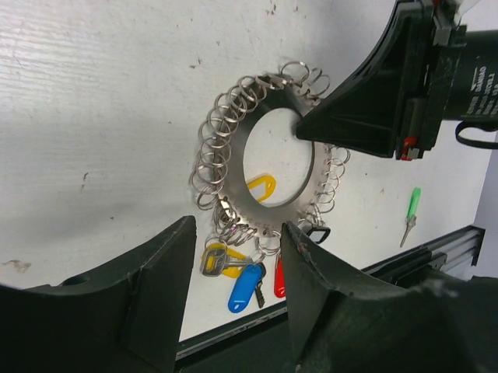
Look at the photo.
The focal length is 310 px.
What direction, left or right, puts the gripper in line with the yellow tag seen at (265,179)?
Pretty sure it's right.
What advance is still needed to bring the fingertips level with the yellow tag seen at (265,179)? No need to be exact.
4 in or so.
